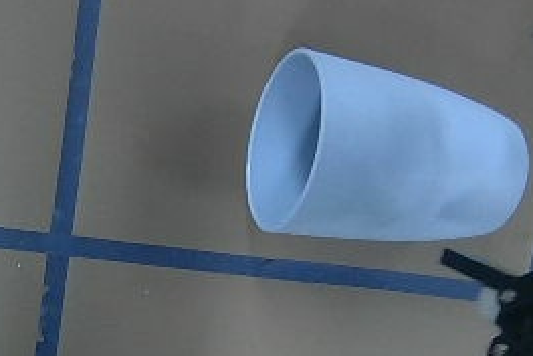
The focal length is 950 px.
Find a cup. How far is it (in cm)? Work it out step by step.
Pixel: (364, 152)
Endpoints: (251, 137), (527, 162)
Apparent size = √((527 − 251)² + (162 − 137)²) = 277 px
Physical size ≈ 12.0 cm
Depth = focal length × physical size / apparent size = 950 × 12.0 / 277 = 41.2 cm
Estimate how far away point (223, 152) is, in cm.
43.9
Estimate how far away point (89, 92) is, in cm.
42.5
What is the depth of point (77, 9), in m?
0.42
